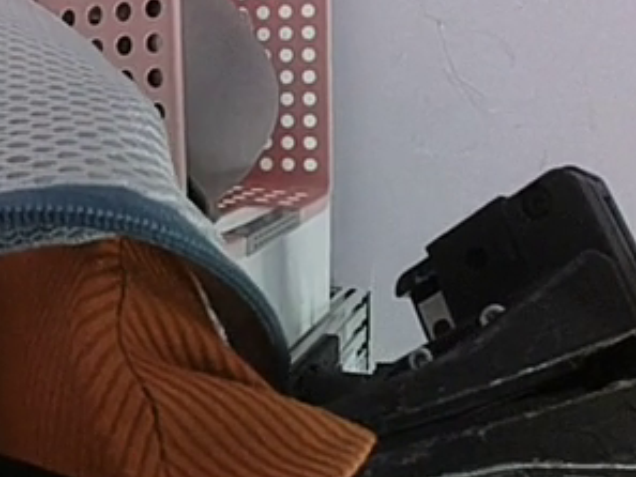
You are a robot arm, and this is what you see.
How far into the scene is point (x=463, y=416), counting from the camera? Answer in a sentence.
Point (x=463, y=416) is at a depth of 11.6 cm.

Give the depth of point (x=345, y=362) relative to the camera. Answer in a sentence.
The distance from the camera to point (x=345, y=362) is 82.3 cm.

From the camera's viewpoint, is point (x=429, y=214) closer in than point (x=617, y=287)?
no

